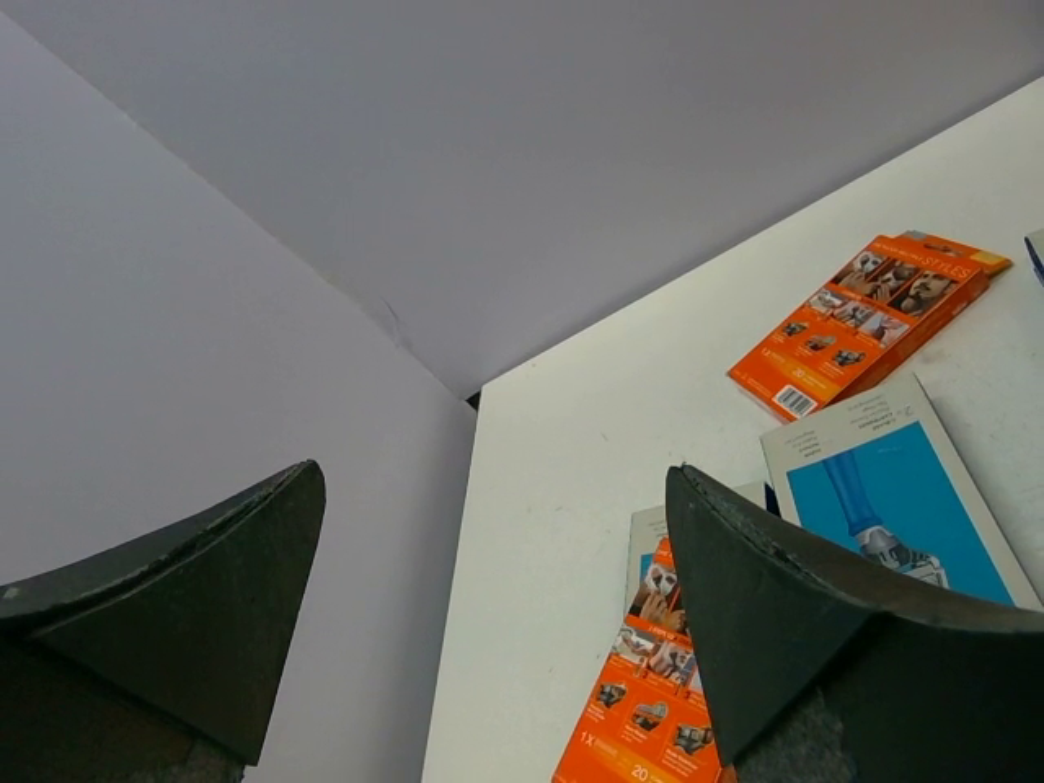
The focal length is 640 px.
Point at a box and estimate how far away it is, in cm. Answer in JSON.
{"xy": [868, 472], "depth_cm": 41.2}
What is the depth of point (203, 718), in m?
0.092
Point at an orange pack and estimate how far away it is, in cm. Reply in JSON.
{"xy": [901, 289], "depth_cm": 49.0}
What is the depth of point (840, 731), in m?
0.069
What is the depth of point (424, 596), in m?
0.697
